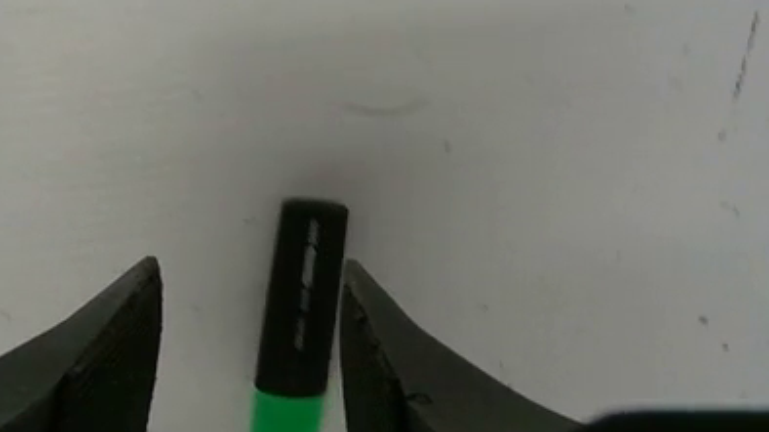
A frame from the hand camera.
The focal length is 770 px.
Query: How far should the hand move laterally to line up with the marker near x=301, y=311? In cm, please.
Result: Right: 1.3 cm.
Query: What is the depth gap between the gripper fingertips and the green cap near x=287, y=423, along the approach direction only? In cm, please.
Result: Roughly 3.2 cm.
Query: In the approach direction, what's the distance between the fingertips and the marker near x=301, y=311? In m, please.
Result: Roughly 0.057 m.
